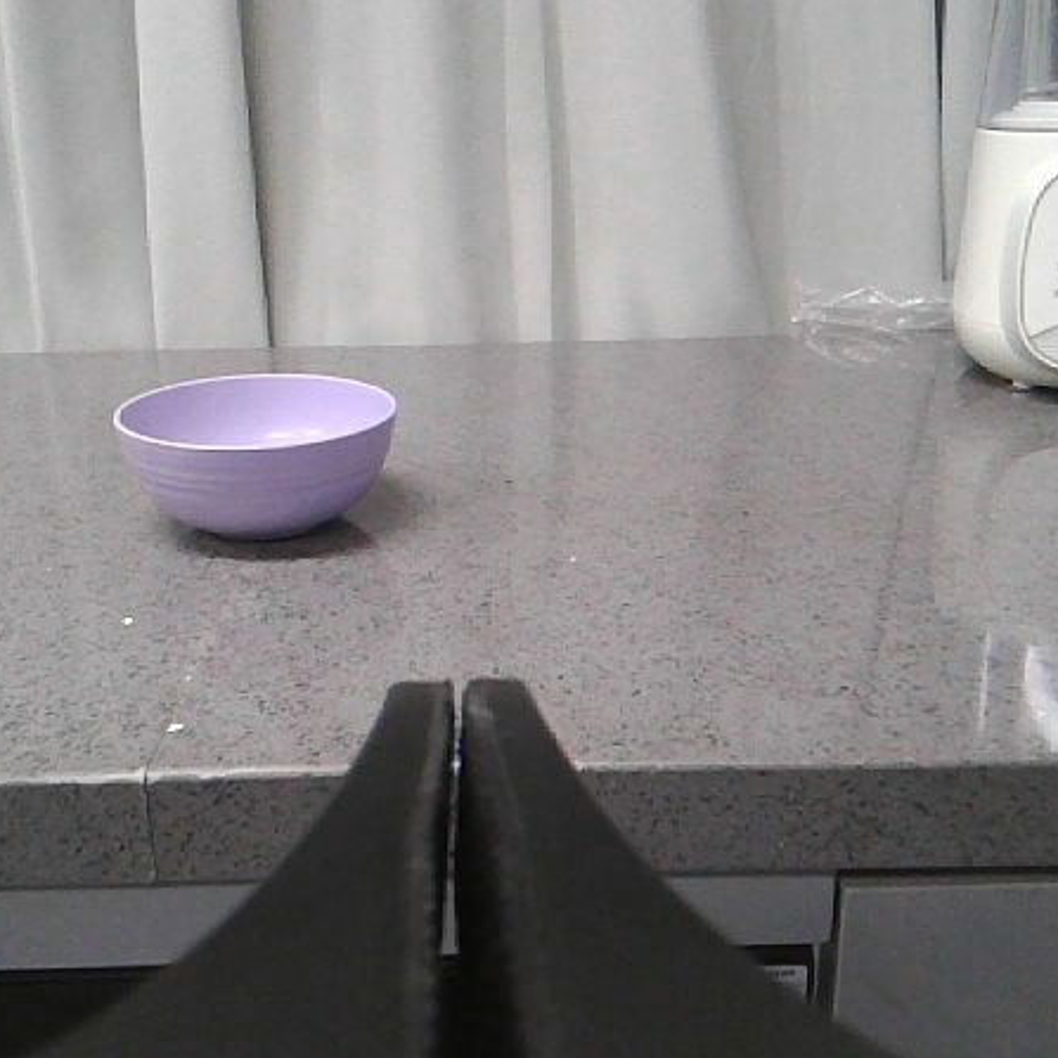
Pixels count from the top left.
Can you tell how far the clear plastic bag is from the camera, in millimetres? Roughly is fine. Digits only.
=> 970
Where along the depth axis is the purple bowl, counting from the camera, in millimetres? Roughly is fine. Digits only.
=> 502
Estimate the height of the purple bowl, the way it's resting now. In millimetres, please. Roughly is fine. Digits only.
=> 59
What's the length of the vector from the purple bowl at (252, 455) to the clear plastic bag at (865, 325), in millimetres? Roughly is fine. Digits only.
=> 641
